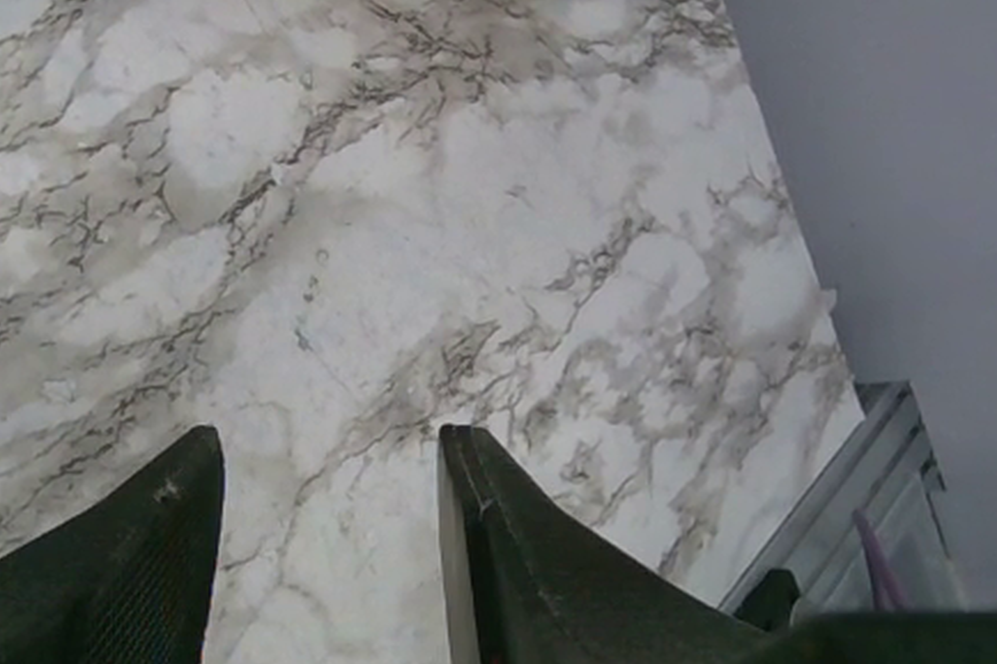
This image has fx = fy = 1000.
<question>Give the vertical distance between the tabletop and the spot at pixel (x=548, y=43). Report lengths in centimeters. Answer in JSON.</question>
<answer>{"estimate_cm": 0.0}</answer>
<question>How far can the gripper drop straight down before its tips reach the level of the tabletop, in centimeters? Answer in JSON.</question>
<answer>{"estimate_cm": 19.6}</answer>
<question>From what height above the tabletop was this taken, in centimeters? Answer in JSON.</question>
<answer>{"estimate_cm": 31.7}</answer>
